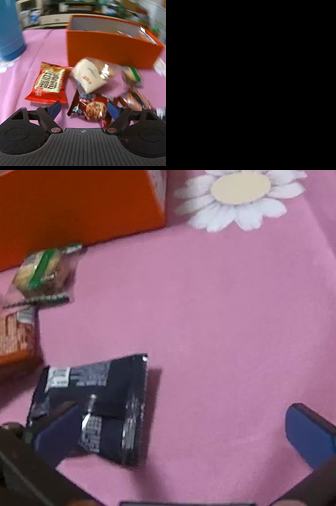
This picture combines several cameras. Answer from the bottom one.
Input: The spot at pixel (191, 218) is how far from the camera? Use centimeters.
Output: 30.7 centimeters
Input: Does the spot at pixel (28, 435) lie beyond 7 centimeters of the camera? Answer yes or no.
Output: yes
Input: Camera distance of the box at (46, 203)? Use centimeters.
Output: 28.2 centimeters
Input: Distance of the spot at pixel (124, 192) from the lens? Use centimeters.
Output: 27.8 centimeters
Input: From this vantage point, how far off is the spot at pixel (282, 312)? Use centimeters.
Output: 21.9 centimeters
